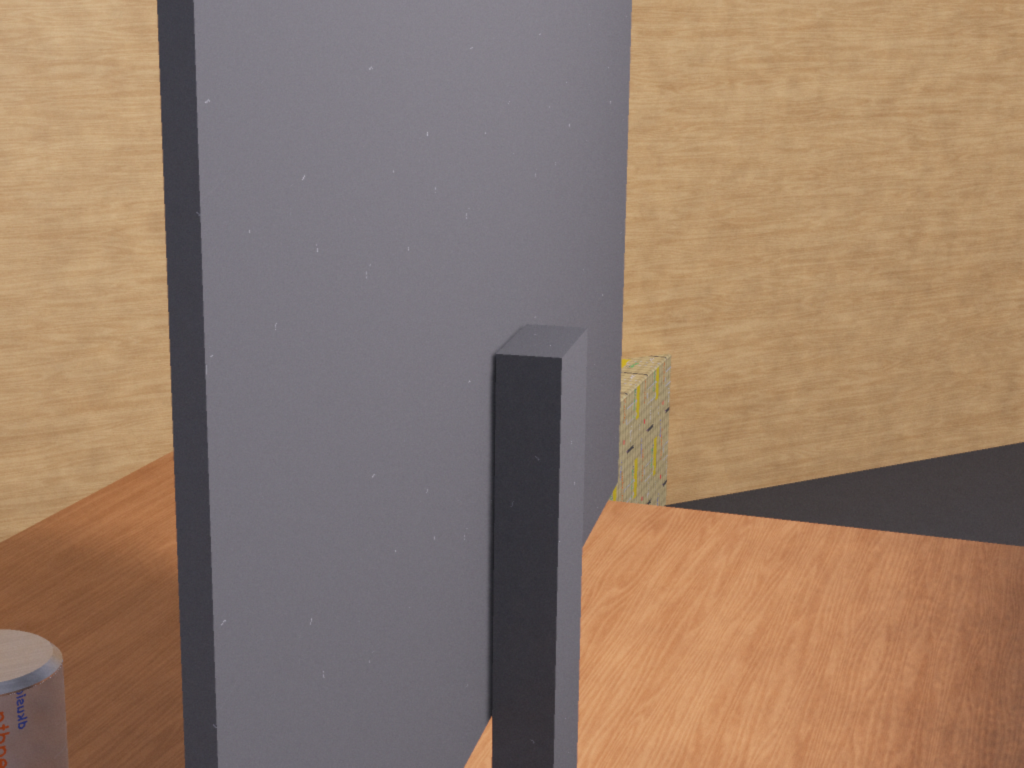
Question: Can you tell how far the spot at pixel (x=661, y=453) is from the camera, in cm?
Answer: 388.7

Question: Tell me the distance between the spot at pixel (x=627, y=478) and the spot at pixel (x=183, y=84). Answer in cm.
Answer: 326.6

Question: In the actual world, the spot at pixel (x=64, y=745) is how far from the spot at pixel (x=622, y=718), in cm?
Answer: 33.1

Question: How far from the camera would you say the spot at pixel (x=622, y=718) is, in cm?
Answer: 98.0

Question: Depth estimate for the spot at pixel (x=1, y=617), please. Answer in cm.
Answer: 111.7

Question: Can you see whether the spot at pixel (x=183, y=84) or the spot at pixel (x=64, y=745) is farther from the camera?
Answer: spot at pixel (x=64, y=745)

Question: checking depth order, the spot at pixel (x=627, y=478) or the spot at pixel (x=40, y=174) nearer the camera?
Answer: spot at pixel (x=40, y=174)

